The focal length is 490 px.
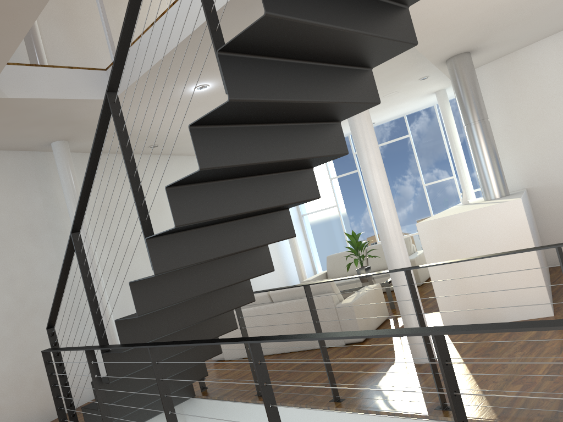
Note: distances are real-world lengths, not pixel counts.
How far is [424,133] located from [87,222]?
18.2ft

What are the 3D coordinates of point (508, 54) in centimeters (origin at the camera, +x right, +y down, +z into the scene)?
(229, -171, 492)

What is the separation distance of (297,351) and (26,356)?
2.29 m

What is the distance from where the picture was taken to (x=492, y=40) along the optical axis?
4.28 m

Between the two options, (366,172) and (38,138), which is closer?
(366,172)

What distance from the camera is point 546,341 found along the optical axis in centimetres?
292

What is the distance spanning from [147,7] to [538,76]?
370 centimetres

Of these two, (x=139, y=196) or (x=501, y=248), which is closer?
(x=139, y=196)

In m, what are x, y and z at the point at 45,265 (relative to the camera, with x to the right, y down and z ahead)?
(-2.15, 0.38, 4.46)

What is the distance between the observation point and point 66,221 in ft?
15.6

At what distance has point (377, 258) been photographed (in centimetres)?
661

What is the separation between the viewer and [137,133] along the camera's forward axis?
4.97 metres

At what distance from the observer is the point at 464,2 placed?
3.22 metres

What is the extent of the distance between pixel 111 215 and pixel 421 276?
367 centimetres

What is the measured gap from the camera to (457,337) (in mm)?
3470

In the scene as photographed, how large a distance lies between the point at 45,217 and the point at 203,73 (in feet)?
6.87

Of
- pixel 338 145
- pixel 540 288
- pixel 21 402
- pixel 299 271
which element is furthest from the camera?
pixel 299 271

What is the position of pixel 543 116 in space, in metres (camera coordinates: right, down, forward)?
(2.58, -1.06, 4.80)

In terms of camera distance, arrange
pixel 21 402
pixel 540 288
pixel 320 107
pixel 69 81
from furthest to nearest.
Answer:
pixel 21 402 > pixel 69 81 > pixel 540 288 > pixel 320 107

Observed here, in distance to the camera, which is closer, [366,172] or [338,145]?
[338,145]

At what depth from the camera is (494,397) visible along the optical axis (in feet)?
7.73

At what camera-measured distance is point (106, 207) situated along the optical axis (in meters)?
5.22

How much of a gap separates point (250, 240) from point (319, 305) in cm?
178
